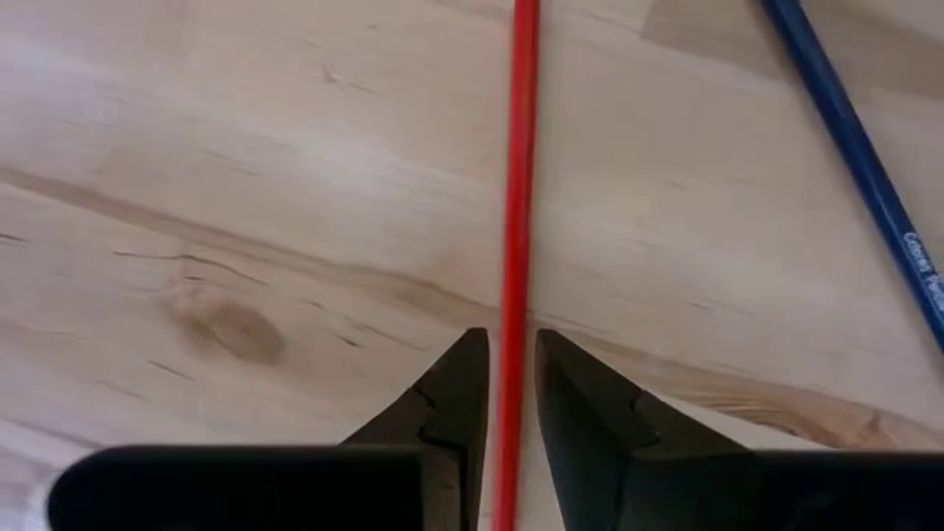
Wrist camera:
If the aim is to nudge the dark blue pencil at (876, 183) so it ends up nearer the thin red pencil at (522, 118), should the gripper contact the dark blue pencil at (876, 183) on its left or right side from the camera's perspective? Right.
In a left-right mirrored copy of the photo, which side of the thin red pencil at (522, 118) is the dark blue pencil at (876, 183) on, right or left? Left.
